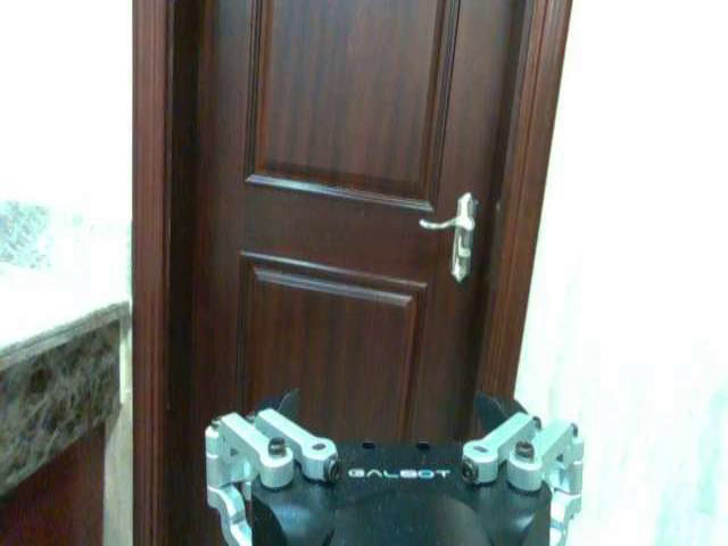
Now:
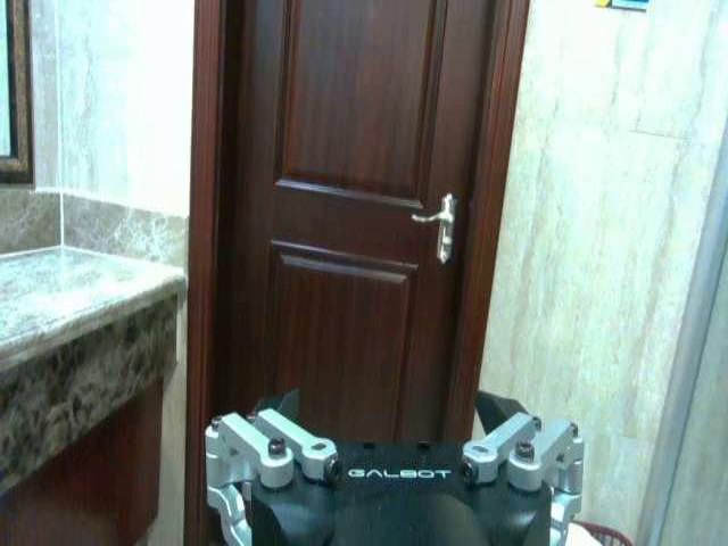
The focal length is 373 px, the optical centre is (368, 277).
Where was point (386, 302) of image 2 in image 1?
[386, 329]
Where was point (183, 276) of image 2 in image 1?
[125, 299]
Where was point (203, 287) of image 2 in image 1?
[151, 308]
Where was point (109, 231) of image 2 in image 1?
[31, 240]
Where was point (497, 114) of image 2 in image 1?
[535, 86]
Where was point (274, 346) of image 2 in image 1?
[247, 382]
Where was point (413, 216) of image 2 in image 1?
[421, 222]
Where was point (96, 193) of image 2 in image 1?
[17, 191]
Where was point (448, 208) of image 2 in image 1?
[466, 212]
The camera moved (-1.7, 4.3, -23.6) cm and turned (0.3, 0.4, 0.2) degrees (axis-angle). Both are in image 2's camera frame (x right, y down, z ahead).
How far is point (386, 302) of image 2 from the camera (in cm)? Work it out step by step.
Match in image 1: (386, 329)
Lens distortion: small, but non-square pixels can throw off triangulation
Depth: about 113.4 cm
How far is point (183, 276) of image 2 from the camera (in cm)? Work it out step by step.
Match in image 1: (125, 299)
Lens distortion: small
Corrected for the turn = (125, 299) rotated by (-0.3, -0.4, -0.2) degrees = (121, 302)
Disparity in x = 121 - 183 = -62 px
Pixels from centre = 121 - 368 = -247 px
Depth = (focal length * move right - pixels from centre * move ahead) / disparity = (373 * (-1.7) - (-247) * (-23.6)) / (-62) = (-634.1 - 5829.2) / (-62) = -6463.3 / (-62) = 104.2 cm
